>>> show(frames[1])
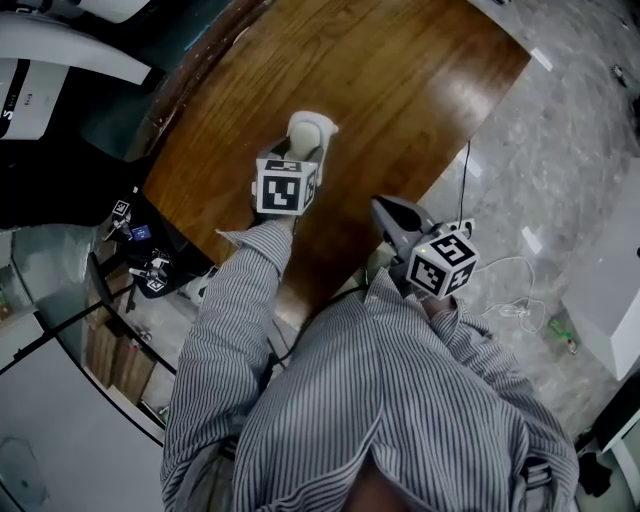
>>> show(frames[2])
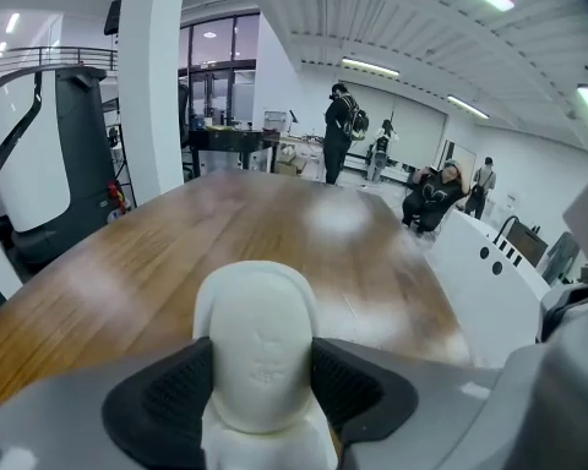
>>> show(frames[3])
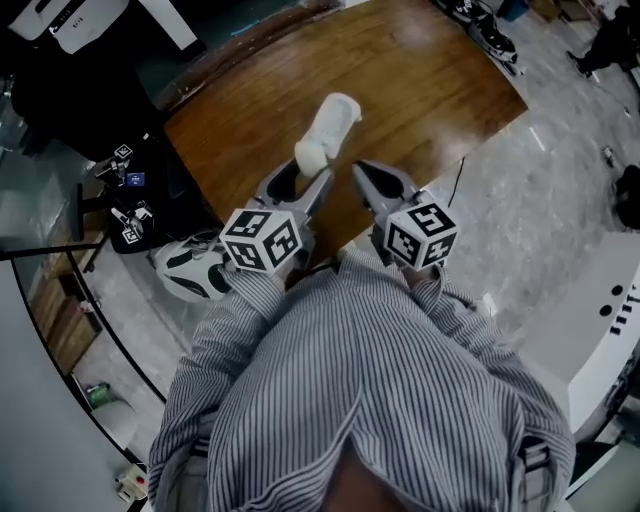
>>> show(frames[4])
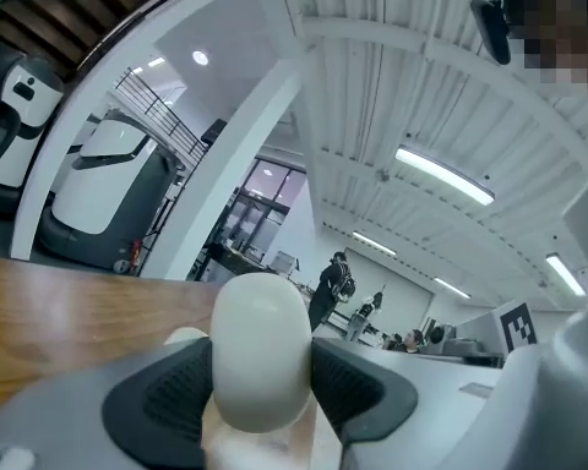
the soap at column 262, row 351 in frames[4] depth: 7.9 centimetres
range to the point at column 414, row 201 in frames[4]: 265.1 centimetres
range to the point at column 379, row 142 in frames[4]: 222.6 centimetres
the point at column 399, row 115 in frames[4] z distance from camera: 170.8 centimetres
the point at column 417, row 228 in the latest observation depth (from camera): 348.8 centimetres
